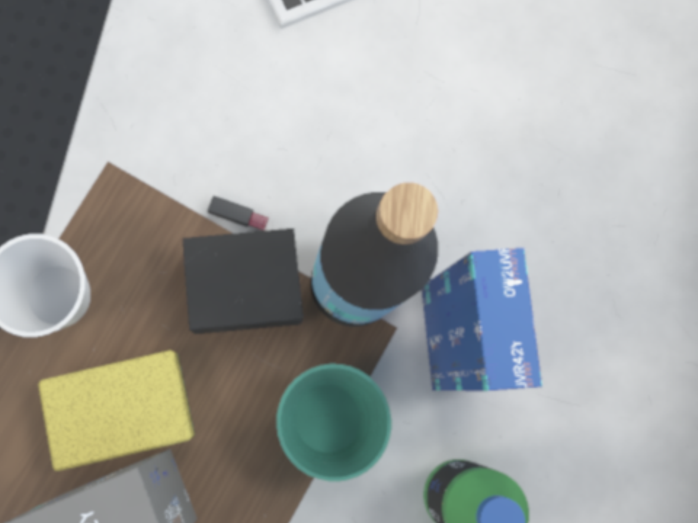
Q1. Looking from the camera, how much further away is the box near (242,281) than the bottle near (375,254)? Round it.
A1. Roughly 17 cm.

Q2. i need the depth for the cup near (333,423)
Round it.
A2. Roughly 71 cm.

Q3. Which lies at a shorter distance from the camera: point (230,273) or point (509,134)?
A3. Point (230,273).

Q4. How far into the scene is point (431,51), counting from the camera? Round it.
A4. Roughly 77 cm.

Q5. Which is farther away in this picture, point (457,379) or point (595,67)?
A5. Point (595,67).

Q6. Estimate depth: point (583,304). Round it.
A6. Roughly 75 cm.

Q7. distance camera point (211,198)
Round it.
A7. Roughly 73 cm.

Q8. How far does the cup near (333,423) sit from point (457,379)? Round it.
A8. Roughly 13 cm.

